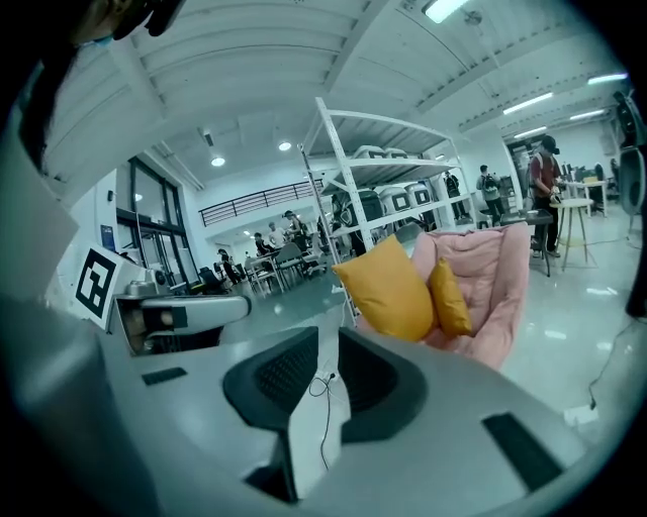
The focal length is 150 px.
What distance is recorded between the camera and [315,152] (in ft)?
4.29

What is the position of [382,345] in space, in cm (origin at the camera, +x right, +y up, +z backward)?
(3.1, -4.8, -7.3)

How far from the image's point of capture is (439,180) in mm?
1894

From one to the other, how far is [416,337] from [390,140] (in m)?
1.81

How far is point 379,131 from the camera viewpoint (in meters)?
1.14

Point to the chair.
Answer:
(495,272)

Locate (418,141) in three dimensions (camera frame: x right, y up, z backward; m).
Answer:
(1.127, 1.399, -1.426)

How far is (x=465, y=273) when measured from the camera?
57.9 centimetres

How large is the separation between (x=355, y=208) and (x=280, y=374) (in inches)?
34.75

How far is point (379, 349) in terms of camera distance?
0.228 ft

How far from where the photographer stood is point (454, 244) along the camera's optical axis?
63.3cm

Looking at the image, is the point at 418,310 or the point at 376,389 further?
the point at 418,310

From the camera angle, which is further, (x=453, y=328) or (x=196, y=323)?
(x=453, y=328)

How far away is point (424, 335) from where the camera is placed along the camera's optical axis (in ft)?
1.81

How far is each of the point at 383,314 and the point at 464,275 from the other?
469 millimetres

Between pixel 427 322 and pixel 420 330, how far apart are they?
49mm

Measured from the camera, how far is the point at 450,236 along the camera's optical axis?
2.201ft

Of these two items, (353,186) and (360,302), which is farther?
(353,186)
